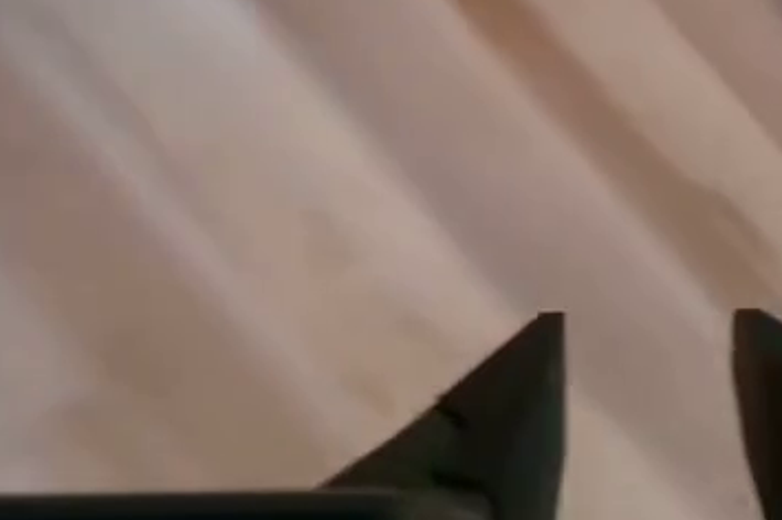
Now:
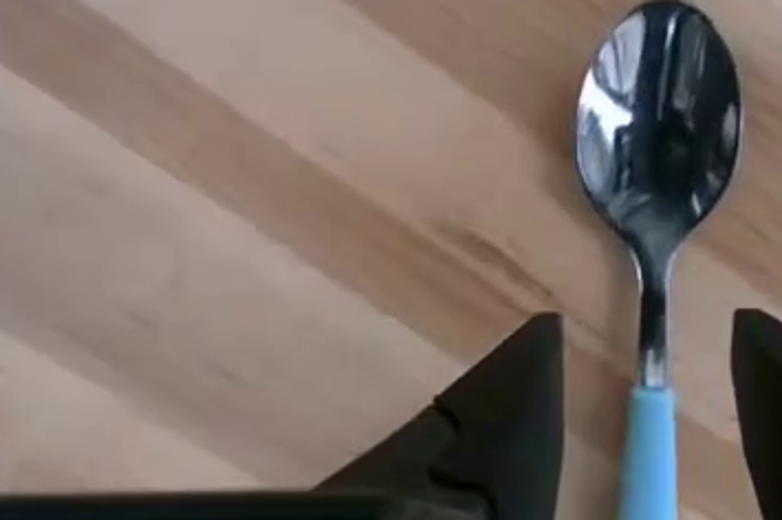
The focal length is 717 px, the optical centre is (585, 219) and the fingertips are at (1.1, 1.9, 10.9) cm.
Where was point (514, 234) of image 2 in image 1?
[749, 184]
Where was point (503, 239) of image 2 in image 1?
[740, 195]
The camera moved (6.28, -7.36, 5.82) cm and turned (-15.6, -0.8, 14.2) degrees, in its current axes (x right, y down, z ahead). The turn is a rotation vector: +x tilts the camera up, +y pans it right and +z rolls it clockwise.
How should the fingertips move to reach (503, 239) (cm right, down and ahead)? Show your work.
Same point in image 1: (740, 195)
Lens distortion: small
With the camera's turn undone = (740, 195) rotated by (15.6, 0.8, -14.2) degrees = (723, -48)
Disparity in y = -48 - 239 = -287 px
Pixels from centre = -48 - 219 = -267 px
Depth = (focal length · move down - pixels from centre · move ahead) / disparity = (717 · (-7.36) - (-267) · 5.82) / (-287) = (-5277.12 - (-1553.94)) / (-287) = -3723.18 / (-287) = 13.0 cm
Right of the camera = (x - centre x) · depth / focal length = (503 - 585) · 13.0 / 717 = -1.5 cm
Down from the camera = (y - centre y) · depth / focal length = (239 - 219) · 13.0 / 717 = 0.4 cm
Offset = (right, down, depth) - fingertips = (-1.5, 0.4, 13.0) - (1.1, 1.9, 10.9) = (-2.6, -1.5, 2.1) cm
Between the fingers? no
